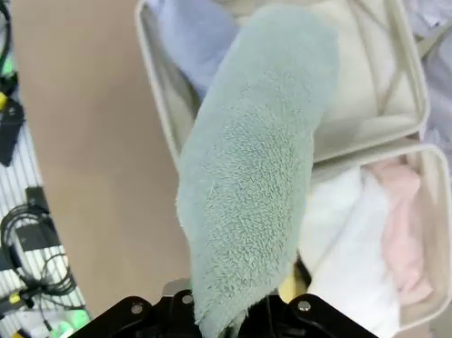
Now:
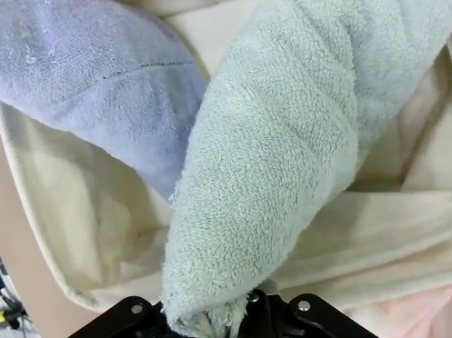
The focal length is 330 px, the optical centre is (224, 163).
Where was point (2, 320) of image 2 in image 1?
[17, 300]
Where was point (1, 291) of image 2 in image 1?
[18, 270]
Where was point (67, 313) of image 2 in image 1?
[117, 258]
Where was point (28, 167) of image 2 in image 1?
[163, 95]
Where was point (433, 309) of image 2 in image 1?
[410, 193]
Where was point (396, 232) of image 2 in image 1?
[381, 131]
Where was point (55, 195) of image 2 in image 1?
[176, 117]
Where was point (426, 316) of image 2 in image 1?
[406, 198]
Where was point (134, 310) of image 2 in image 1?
on the gripper
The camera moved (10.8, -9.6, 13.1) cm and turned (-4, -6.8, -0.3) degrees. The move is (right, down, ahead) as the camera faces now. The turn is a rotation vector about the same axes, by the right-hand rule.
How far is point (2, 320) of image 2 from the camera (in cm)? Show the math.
In image 1: (17, 300)
Lens distortion: too large to triangulate
Depth ≈ 62.3 cm
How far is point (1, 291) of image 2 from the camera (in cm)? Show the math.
In image 1: (18, 270)
Lens distortion: too large to triangulate
Depth ≈ 63.0 cm
